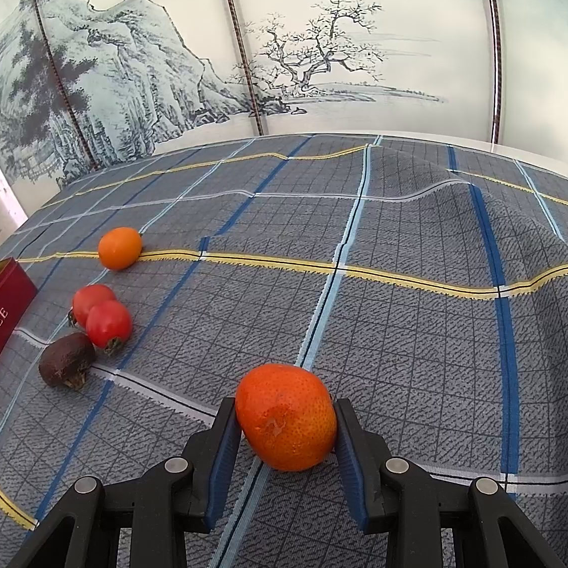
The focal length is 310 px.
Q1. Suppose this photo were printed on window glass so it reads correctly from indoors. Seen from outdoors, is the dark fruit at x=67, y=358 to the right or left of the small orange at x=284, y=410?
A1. Right.

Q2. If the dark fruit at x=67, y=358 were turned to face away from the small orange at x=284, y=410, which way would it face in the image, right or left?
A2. Left.

